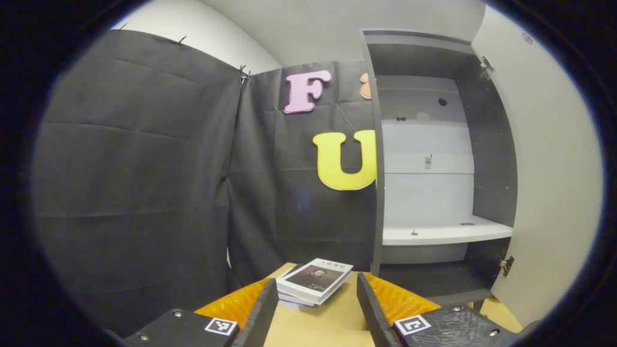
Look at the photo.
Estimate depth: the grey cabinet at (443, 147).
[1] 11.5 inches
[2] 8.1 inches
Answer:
[2]
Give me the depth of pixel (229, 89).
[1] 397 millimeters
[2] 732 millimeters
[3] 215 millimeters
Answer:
[1]
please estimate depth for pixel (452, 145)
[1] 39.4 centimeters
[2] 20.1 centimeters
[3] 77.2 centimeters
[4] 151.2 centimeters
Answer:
[2]
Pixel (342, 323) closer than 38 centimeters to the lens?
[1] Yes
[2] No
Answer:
[1]
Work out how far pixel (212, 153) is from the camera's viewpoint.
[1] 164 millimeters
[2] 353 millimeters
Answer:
[2]
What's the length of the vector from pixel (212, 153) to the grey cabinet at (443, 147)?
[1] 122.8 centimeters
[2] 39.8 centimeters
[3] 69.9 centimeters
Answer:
[2]
